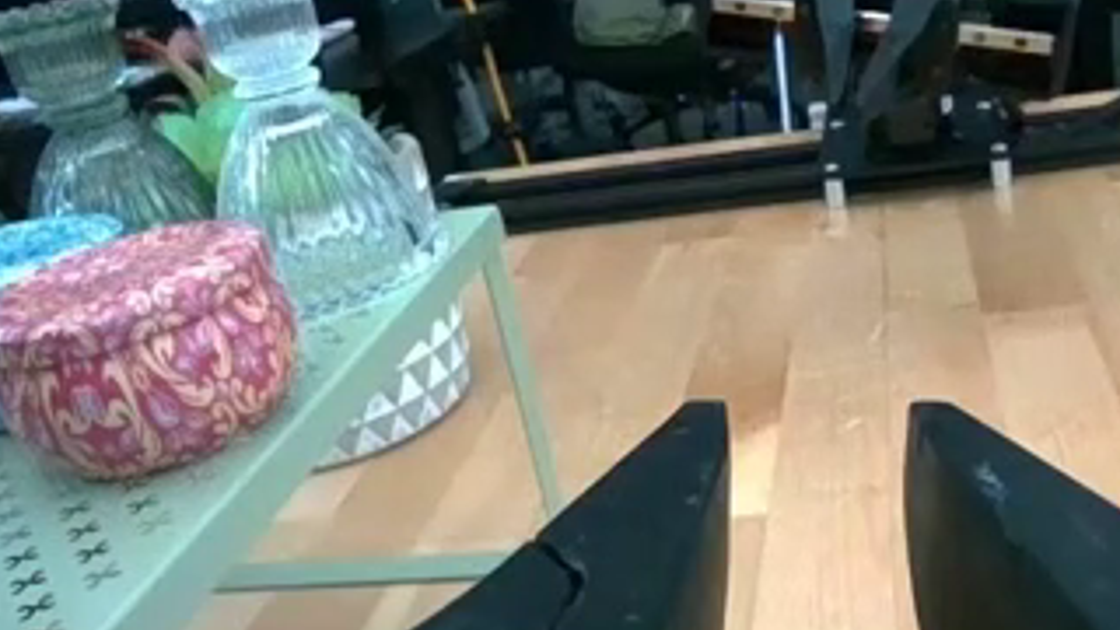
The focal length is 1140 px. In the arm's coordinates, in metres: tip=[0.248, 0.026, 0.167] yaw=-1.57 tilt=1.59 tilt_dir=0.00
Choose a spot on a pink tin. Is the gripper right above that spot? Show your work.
Pink tin: pixel (138, 341)
Spot straight below the gripper: below the image
Offset right in the image ≈ -0.129 m
Offset up in the image ≈ 0.112 m
Image right, in the arm's axes = (cos(yaw), sin(yaw)) = (cos(-1.57), sin(-1.57)) = (0.001, -1.000)
Image up, in the arm's axes = (-sin(yaw), cos(yaw)) = (1.000, 0.001)
Move = offset right · image right + offset up · image up = -0.129 · (0.001, -1.000) + 0.112 · (1.000, 0.001) = (0.112, 0.129) m
New position = tip + move = (0.248, 0.026) + (0.112, 0.129) = (0.360, 0.155) m
Length of the move = √(0.112² + 0.129²) = 0.171 m
Lined up (within 0.02 m)? 0.171 ≥ 0.02, so no
